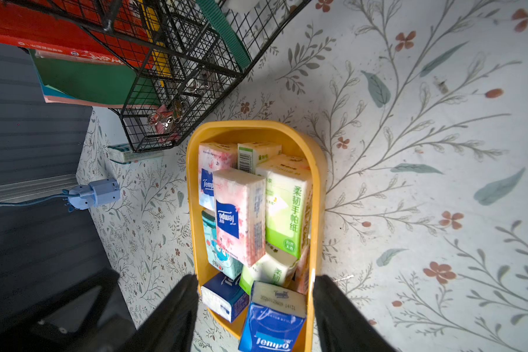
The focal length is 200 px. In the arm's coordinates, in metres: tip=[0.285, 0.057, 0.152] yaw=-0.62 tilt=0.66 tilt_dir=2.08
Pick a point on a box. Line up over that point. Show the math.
Box: at (277, 314)
Where the gripper would land: (316, 221)
Gap right in the picture ≈ -0.025 m
Gap up in the picture ≈ -0.085 m
Picture right, in the arm's axes = (cos(yaw), sin(yaw)) = (cos(-0.62), sin(-0.62)) = (0.814, -0.581)
Picture up, in the arm's axes = (-sin(yaw), cos(yaw)) = (0.581, 0.814)
Move = gap right × picture right + gap up × picture up = -0.025 × (0.814, -0.581) + (-0.085) × (0.581, 0.814) = (-0.070, -0.055) m
Target = tip + move = (0.285, 0.057) + (-0.070, -0.055) = (0.215, 0.002) m
Length of the move = √((-0.070)² + (-0.055)²) = 0.089 m
Already lined up (within 0.02 m)? 0.089 ≥ 0.02, so no
